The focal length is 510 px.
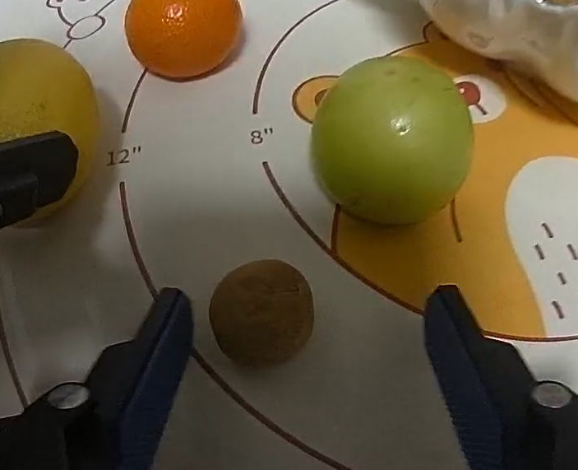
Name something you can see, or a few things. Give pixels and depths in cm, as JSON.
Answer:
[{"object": "large yellow citrus", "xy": [16, 123], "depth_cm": 11.9}, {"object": "small brown fruit", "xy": [262, 310], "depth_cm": 11.8}, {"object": "green apple", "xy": [391, 137], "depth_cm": 12.8}]

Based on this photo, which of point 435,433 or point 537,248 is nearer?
point 435,433

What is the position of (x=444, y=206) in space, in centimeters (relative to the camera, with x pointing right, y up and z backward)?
(4.6, 0.8, -14.4)

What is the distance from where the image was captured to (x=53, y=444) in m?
0.07

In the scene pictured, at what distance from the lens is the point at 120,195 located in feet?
0.53

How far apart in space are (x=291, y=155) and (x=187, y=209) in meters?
0.04

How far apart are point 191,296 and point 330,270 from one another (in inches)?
1.59

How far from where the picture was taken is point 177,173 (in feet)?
0.55

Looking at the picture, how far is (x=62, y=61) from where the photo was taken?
135 mm

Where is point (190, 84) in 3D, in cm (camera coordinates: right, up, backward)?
(-4.0, 5.9, -19.2)

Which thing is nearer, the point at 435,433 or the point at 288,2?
the point at 435,433

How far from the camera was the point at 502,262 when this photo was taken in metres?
0.15

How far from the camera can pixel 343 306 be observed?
140 millimetres

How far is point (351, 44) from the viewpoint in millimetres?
206

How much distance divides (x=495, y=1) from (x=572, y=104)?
7.8cm

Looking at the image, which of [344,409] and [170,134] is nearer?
[344,409]

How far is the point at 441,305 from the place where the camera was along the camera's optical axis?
10.6cm

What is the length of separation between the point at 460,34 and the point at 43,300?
6.53 inches
